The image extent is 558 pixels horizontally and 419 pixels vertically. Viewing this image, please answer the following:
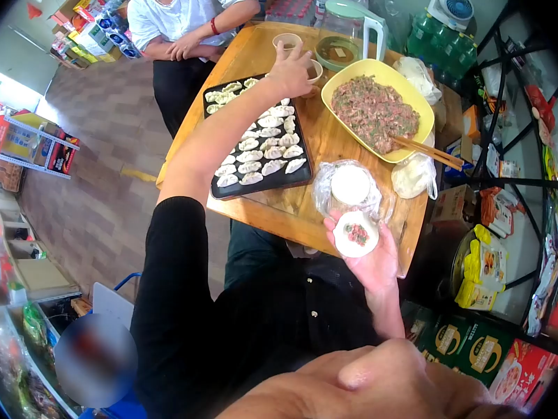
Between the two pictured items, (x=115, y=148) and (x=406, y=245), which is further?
(x=115, y=148)

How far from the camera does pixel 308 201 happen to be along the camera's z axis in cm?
46.4

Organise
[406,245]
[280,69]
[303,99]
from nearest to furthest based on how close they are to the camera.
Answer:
[280,69] → [406,245] → [303,99]

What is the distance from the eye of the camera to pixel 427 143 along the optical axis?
44.5cm

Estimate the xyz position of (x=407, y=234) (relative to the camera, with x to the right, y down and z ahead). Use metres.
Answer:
(0.306, 0.057, 0.441)

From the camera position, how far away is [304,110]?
1.610 ft

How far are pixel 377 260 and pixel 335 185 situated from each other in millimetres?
185

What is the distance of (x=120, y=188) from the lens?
1194 mm

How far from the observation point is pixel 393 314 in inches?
13.35

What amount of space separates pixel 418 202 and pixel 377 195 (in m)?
0.128

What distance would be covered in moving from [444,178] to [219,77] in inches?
53.20

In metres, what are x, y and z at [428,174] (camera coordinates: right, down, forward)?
(0.317, -0.074, 0.368)

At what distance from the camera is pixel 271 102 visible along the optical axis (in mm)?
349

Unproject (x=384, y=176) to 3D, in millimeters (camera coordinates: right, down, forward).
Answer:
(246, -78, 454)

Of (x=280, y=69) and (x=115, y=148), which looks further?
(x=115, y=148)

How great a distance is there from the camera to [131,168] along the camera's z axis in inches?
47.46

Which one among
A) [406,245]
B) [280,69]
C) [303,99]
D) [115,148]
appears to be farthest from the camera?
[115,148]

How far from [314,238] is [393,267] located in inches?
7.30

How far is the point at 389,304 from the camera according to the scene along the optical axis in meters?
0.334

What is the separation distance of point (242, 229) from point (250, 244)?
0.046 m

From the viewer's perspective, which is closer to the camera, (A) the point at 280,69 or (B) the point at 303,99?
(A) the point at 280,69

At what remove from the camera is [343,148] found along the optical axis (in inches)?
18.43

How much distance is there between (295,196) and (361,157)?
0.182 metres
